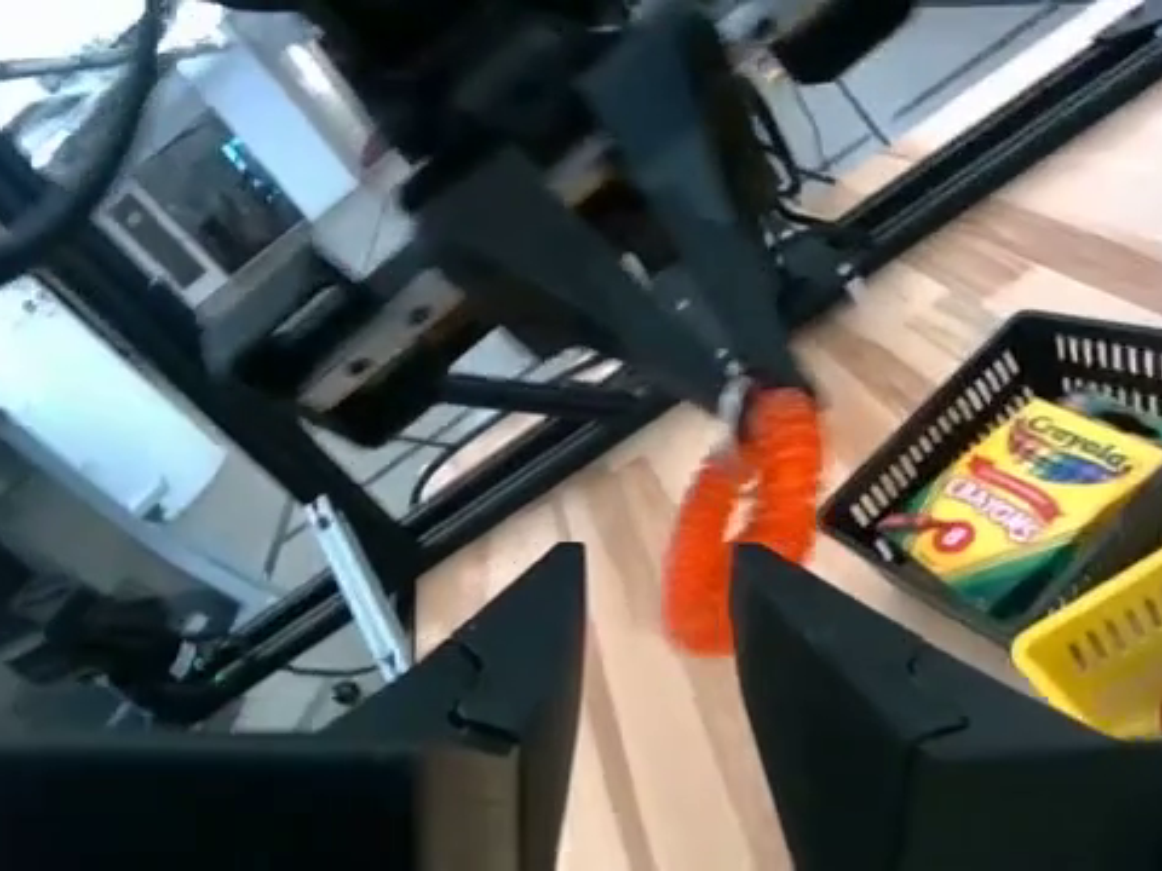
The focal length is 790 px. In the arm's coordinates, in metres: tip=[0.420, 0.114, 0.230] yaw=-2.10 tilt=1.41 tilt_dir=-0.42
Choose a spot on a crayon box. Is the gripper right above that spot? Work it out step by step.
Crayon box: at (1017, 499)
Spot straight below the gripper: below the picture
Error right in the picture: about 0.072 m
Error up in the picture: about 0.187 m
Picture right, in the arm's axes = (cos(yaw), sin(yaw)) = (cos(-2.10), sin(-2.10)) = (-0.505, -0.863)
Picture up, in the arm's axes = (-sin(yaw), cos(yaw)) = (0.863, -0.505)
Move = error right * picture right + error up * picture up = 0.072 * (-0.505, -0.863) + 0.187 * (0.863, -0.505) = (0.125, -0.157) m
New position = tip + move = (0.420, 0.114) + (0.125, -0.157) = (0.545, -0.043) m
Distance to move = sqrt(0.125^2 + (-0.157)^2) = 0.201 m
Lined up (within 0.02 m)? 0.201 >= 0.02, so no
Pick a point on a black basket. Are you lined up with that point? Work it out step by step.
Black basket: at (1056, 460)
Spot straight below the gripper: below the picture
Error right in the picture: about 0.094 m
Error up in the picture: about 0.198 m
Picture right, in the arm's axes = (cos(yaw), sin(yaw)) = (cos(-2.10), sin(-2.10)) = (-0.505, -0.863)
Picture up, in the arm's axes = (-sin(yaw), cos(yaw)) = (0.863, -0.505)
Move = error right * picture right + error up * picture up = 0.094 * (-0.505, -0.863) + 0.198 * (0.863, -0.505) = (0.123, -0.181) m
New position = tip + move = (0.420, 0.114) + (0.123, -0.181) = (0.543, -0.067) m
Distance to move = sqrt(0.123^2 + (-0.181)^2) = 0.219 m
Lined up (within 0.02 m)? 0.219 >= 0.02, so no
